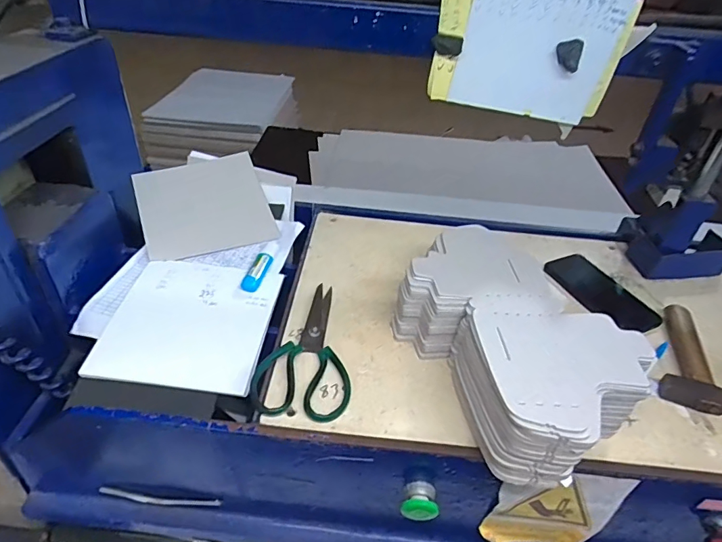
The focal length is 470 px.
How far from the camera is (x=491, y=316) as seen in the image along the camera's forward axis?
500mm

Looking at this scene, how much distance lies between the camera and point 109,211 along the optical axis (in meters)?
0.662

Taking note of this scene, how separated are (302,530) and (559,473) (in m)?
0.329

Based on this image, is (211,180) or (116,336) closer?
(116,336)

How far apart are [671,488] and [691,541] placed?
12.1cm

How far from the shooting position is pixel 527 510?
51.8 cm

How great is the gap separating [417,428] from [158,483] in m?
0.322

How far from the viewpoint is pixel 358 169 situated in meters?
2.032

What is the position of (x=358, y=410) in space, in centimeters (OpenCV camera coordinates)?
(-0.3, 14.9, 50.1)

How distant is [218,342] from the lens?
0.583 m

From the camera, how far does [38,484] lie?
0.579 metres

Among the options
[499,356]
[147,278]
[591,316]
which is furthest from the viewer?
[147,278]

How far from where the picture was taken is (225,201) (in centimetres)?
83.0

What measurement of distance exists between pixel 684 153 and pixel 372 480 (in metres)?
0.560

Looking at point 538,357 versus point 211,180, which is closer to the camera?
point 538,357

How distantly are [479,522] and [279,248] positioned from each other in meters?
0.445

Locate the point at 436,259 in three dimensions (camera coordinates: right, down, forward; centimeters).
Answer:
(9.2, -1.3, 56.9)

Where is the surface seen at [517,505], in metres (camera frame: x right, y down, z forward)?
(0.169, 0.254, 0.508)

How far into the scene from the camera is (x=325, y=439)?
1.535 ft

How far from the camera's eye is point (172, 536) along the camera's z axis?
600mm

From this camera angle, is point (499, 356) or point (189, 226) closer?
point (499, 356)

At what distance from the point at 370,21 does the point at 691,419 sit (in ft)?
1.979

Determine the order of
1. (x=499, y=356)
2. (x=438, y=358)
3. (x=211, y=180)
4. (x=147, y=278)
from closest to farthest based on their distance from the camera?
(x=499, y=356) → (x=438, y=358) → (x=147, y=278) → (x=211, y=180)
